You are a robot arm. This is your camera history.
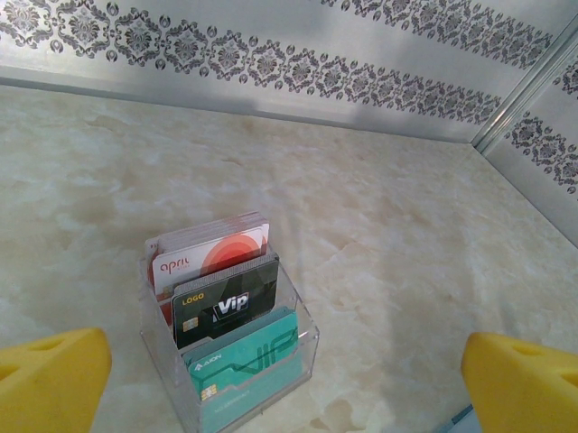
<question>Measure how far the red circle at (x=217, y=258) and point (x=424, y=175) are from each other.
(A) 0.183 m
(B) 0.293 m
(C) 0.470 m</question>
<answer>C</answer>
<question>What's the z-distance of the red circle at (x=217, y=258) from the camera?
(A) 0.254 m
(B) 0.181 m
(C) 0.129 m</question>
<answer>A</answer>
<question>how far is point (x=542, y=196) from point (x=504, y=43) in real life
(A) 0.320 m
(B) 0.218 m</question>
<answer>A</answer>
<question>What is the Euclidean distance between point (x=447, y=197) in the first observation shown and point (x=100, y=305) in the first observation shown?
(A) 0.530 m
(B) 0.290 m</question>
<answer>A</answer>
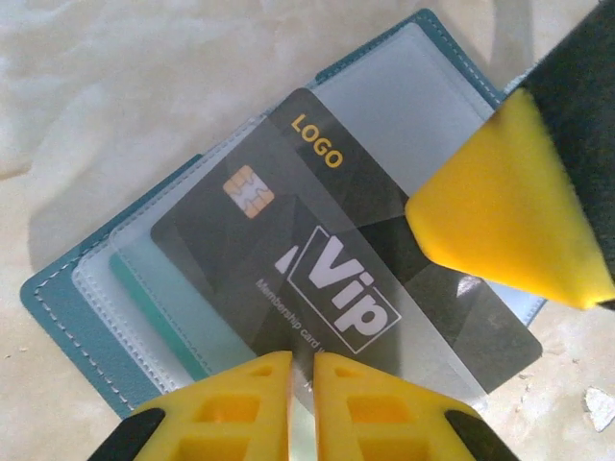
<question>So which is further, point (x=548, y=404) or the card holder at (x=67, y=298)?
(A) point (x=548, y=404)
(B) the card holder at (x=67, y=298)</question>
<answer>A</answer>
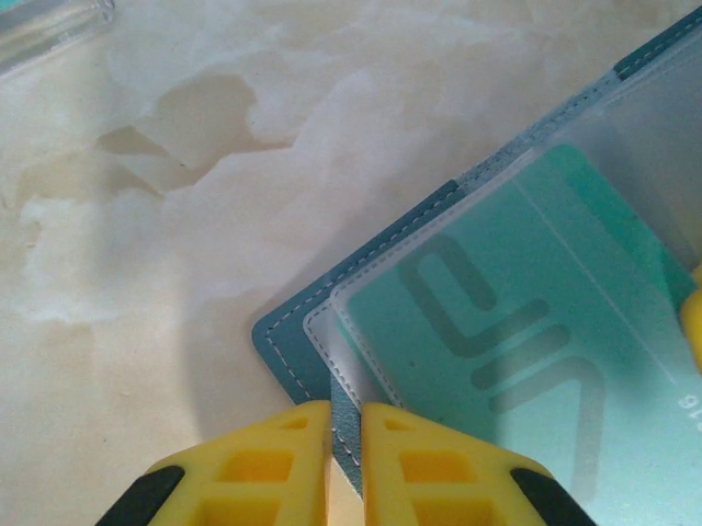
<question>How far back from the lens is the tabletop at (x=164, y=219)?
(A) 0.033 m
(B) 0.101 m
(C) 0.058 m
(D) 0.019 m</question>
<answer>B</answer>
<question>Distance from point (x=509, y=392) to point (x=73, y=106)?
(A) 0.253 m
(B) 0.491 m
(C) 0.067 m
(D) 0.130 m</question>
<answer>D</answer>
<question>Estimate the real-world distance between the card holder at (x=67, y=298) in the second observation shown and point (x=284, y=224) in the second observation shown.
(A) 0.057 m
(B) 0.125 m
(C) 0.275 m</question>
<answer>A</answer>
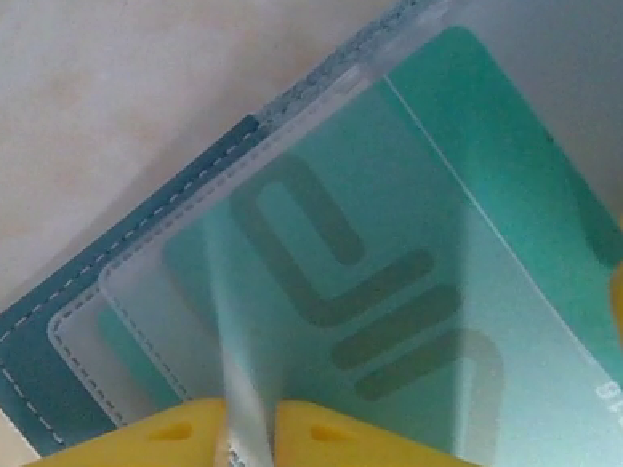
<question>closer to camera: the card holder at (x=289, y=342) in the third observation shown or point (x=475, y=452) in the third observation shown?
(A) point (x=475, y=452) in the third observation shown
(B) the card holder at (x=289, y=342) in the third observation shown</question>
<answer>A</answer>
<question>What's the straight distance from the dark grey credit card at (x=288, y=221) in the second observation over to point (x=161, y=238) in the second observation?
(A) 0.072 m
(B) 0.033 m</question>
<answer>B</answer>
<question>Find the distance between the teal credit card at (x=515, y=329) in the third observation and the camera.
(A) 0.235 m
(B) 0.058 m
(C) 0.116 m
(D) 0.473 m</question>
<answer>C</answer>
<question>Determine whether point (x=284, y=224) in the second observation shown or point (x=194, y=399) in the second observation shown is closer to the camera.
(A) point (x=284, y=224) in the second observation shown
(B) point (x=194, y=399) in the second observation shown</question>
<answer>B</answer>
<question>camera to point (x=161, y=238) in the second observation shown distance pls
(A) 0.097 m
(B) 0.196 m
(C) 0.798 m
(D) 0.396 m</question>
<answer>A</answer>
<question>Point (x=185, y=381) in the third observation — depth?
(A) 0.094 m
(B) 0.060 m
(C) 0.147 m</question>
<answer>A</answer>
